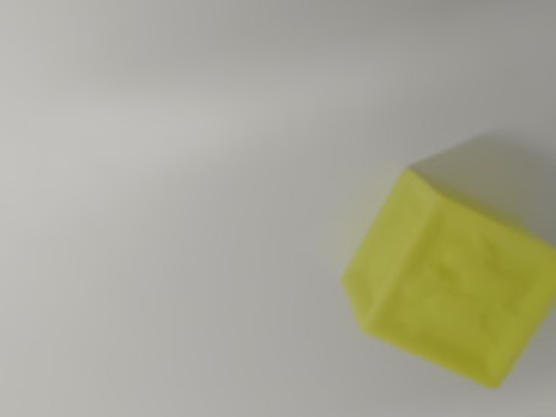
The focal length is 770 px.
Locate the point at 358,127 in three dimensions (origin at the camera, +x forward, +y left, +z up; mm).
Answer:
(312, -32, 32)

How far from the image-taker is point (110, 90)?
30.3 centimetres

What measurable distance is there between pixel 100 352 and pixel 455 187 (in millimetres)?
165

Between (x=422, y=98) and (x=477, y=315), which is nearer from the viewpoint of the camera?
(x=477, y=315)

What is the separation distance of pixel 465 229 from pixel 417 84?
0.226 feet

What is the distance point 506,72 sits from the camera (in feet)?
1.015

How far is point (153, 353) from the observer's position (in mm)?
332

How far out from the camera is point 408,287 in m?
0.274

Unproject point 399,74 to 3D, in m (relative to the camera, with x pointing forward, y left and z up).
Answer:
(0.307, -0.047, 0.052)

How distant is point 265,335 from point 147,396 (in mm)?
59

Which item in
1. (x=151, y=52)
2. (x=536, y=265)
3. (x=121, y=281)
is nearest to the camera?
(x=536, y=265)

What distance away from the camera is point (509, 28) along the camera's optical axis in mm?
305

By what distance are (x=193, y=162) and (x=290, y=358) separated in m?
0.096

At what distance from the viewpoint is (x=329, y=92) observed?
12.12 inches

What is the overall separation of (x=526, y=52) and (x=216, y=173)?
0.128m

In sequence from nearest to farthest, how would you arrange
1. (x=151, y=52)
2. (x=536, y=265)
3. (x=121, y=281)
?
(x=536, y=265) → (x=151, y=52) → (x=121, y=281)

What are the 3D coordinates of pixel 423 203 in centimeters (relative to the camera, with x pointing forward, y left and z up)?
(27.5, -5.1, 0.2)

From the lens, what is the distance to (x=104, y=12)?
0.296 metres

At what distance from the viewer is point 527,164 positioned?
1.046 ft

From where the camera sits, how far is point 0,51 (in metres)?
0.297

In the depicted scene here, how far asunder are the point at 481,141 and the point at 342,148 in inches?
2.16

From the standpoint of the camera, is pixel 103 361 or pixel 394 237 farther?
pixel 103 361

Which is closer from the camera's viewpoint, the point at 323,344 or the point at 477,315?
the point at 477,315
